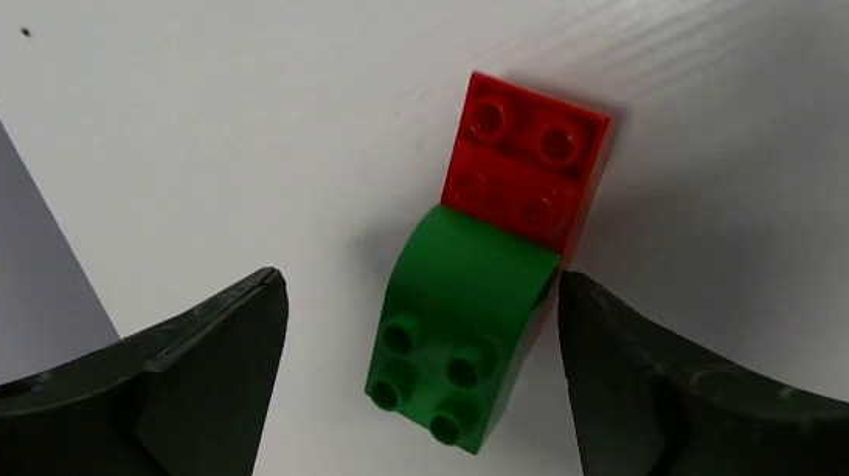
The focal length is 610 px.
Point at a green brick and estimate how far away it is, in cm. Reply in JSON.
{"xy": [458, 341], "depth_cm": 13.1}
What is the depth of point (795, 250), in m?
0.13
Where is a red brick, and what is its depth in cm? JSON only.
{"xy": [528, 162], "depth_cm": 13.1}
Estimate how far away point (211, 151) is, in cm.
20.0
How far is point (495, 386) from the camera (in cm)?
13.1
